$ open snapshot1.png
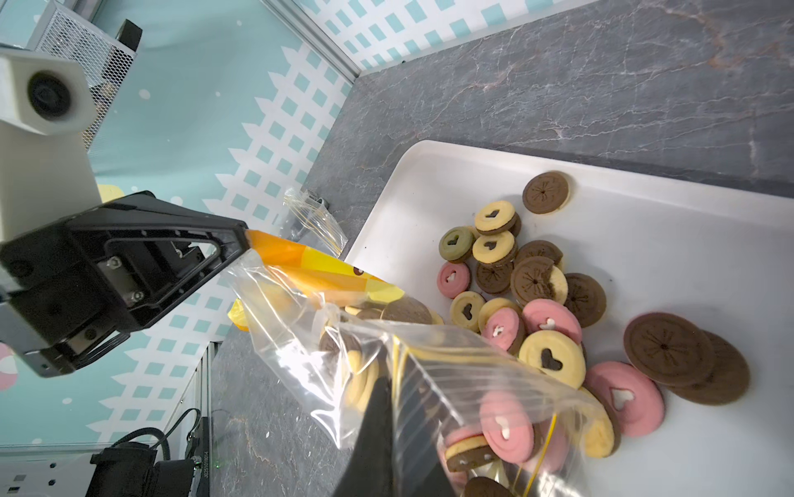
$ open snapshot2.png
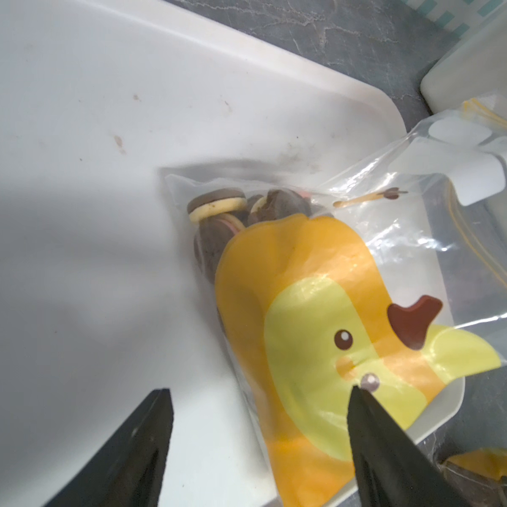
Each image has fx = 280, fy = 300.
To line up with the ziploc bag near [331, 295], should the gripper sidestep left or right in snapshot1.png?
left
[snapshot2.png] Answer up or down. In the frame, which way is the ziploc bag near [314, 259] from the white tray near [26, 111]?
down
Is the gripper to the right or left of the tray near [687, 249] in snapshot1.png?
left
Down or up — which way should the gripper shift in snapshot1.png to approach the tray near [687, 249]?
up
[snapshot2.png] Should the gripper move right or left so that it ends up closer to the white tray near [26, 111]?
left
